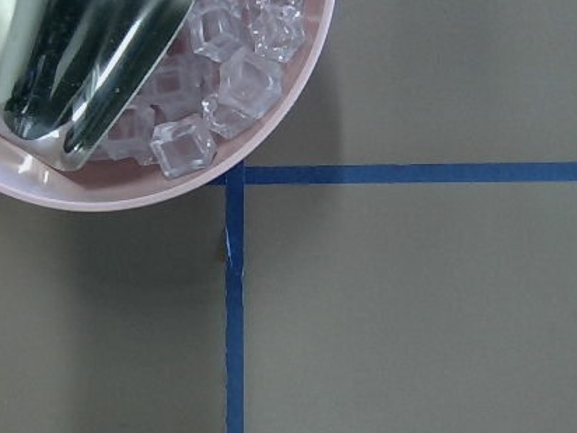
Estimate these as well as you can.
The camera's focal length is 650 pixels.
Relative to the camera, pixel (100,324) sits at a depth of 35.7 cm.
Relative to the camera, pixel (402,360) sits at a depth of 35.2 cm.
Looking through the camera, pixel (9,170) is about 28.3 cm away.
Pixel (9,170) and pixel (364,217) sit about 18.2 cm from each other.
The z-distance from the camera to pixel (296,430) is 35.4 cm.
